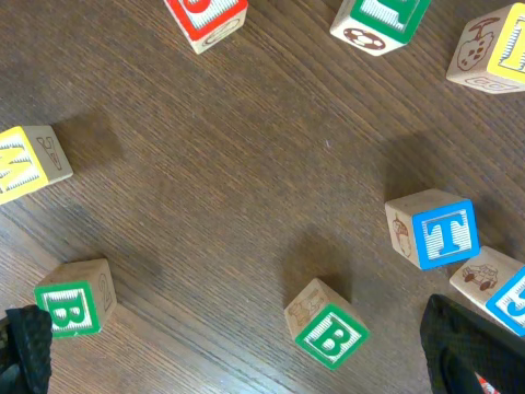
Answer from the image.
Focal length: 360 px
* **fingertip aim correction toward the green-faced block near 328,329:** 5 cm right, 7 cm down
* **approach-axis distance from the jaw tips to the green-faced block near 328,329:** 7 cm
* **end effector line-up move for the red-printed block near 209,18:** 1 cm left, 7 cm up
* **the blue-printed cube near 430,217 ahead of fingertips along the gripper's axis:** 8 cm
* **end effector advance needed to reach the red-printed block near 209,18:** 10 cm
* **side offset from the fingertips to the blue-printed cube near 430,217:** 10 cm right
